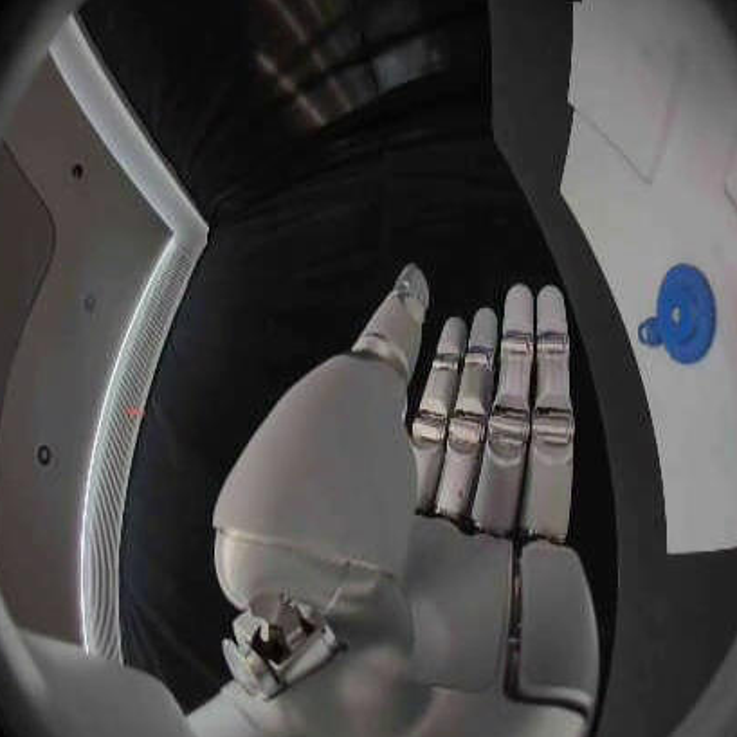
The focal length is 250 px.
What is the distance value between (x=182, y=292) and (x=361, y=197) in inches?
53.50

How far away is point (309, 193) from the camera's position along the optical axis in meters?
1.126

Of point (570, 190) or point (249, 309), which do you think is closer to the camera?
point (570, 190)

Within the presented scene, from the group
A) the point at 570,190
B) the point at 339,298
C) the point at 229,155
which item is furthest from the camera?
the point at 229,155

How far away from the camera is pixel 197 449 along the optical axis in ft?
2.857

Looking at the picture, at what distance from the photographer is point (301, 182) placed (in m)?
1.201

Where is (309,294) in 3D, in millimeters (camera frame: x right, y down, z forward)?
(-220, -218, 873)

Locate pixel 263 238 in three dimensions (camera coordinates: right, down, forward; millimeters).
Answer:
(-547, -539, 1147)

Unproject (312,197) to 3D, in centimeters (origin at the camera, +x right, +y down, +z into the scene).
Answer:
(-28.6, -68.6, 110.2)

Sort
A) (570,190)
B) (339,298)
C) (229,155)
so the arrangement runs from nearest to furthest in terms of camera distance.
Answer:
(570,190) < (339,298) < (229,155)

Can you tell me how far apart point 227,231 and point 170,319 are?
24.59 inches

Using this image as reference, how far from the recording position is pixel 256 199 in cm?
134.8

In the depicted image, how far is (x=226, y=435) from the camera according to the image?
0.826 meters

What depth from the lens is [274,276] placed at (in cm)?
99.8

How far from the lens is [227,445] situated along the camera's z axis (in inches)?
31.71

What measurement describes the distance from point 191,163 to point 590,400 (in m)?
2.092

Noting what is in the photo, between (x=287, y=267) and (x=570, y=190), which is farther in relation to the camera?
(x=287, y=267)

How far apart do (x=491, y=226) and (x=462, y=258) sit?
0.152 m

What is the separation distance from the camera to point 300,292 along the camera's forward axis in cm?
89.5

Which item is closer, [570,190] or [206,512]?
[570,190]

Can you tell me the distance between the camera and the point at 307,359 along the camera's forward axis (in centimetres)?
77.8

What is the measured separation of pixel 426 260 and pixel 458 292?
14.7cm

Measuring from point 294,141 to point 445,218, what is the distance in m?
0.897
